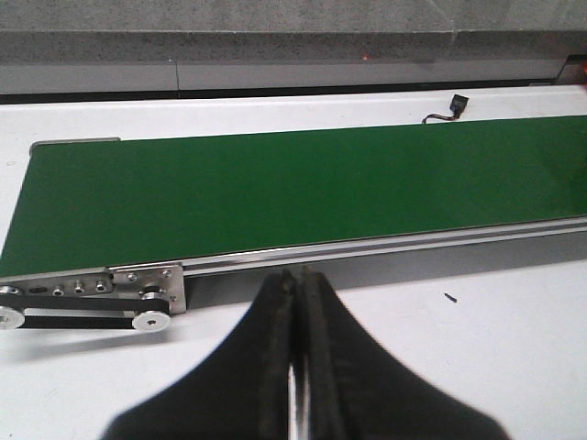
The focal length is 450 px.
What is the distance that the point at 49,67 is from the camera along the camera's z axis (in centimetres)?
55.0

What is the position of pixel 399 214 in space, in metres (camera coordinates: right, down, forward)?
(0.092, 0.013, 0.393)

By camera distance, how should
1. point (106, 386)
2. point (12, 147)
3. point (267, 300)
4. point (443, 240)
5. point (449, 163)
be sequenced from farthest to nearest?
point (12, 147) > point (449, 163) > point (443, 240) > point (106, 386) > point (267, 300)

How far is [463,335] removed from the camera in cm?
39.2

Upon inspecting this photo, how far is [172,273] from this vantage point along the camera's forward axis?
1.131 feet

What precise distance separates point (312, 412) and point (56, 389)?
12.91 inches

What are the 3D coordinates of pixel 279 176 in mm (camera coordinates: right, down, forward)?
(-14, -22, 416)

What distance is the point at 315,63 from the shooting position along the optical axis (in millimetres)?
619

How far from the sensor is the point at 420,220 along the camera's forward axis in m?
0.390

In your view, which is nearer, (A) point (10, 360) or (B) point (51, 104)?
(A) point (10, 360)

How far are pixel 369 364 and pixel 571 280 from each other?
45.7cm

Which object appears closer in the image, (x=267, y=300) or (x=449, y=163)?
(x=267, y=300)

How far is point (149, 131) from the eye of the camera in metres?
0.555

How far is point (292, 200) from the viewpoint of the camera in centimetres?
39.6

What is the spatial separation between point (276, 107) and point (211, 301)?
311mm

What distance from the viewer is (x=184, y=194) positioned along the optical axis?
0.389m

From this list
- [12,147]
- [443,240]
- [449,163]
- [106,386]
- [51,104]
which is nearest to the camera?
[106,386]

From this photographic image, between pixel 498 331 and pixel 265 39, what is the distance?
0.420 meters

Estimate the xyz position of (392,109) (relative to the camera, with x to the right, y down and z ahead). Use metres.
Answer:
(0.138, -0.127, 0.636)

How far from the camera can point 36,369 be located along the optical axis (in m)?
0.340

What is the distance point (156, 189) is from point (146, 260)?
0.078 m

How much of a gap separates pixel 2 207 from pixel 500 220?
47.6 centimetres
